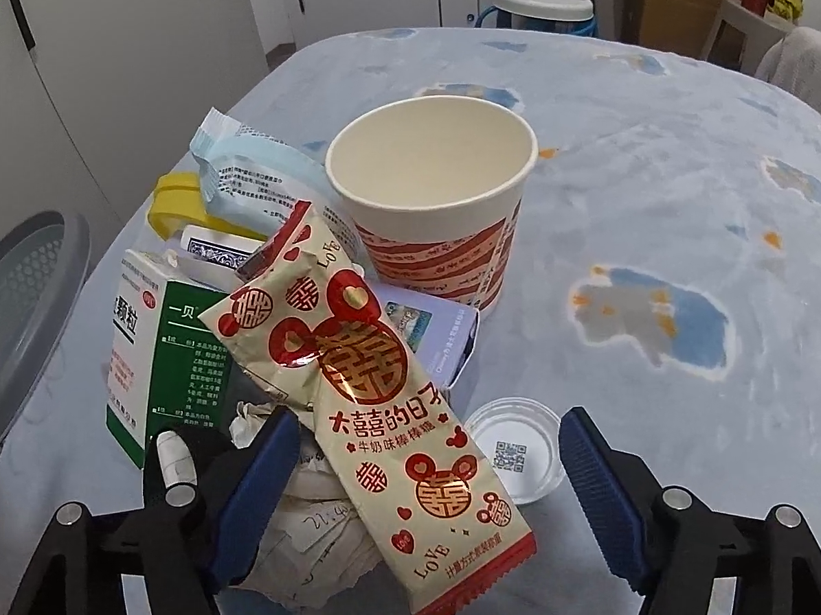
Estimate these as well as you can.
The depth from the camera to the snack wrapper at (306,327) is 11.4 cm.
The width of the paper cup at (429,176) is 6.6 cm.
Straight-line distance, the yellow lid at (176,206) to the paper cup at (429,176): 11.2 cm.
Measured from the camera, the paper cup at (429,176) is 15.5 cm away.
